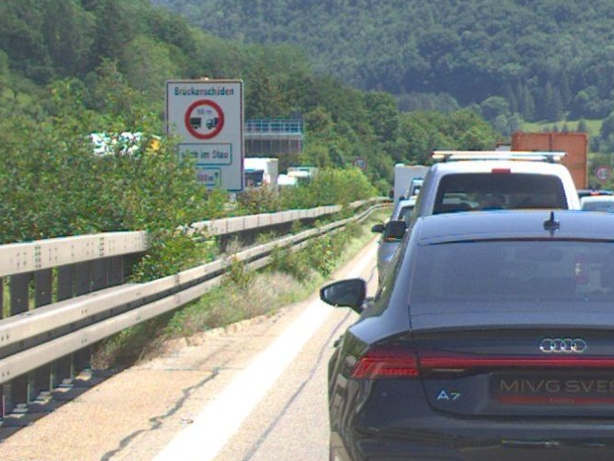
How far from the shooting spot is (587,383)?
1209cm

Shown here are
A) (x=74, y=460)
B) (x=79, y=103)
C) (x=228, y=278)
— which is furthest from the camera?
(x=228, y=278)

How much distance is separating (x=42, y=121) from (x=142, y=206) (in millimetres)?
1334

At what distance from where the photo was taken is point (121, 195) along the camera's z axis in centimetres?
2835

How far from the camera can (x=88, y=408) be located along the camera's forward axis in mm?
21599

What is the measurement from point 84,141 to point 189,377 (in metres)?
4.62

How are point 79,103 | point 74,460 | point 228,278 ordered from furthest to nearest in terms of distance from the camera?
point 228,278
point 79,103
point 74,460

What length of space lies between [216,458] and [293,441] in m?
1.42

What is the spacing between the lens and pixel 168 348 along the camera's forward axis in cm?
2769

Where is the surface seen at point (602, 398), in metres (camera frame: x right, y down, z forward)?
(1.12, 0.63, 12.02)

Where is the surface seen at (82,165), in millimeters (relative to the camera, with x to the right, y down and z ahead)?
(-2033, -585, 28999)

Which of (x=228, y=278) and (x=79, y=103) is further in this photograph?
(x=228, y=278)

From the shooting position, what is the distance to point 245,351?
96.7 feet

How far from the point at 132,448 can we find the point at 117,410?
3.20 m

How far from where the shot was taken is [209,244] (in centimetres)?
2952

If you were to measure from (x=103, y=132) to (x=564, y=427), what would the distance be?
1750 centimetres

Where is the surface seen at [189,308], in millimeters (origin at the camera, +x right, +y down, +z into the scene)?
(-1008, 659, 27369)

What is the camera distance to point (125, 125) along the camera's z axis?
29512 mm

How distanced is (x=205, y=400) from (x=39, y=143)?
6.88 meters

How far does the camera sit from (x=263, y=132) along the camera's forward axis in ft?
188

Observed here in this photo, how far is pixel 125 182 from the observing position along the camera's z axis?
28.3 meters

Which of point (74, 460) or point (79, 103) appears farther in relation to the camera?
point (79, 103)
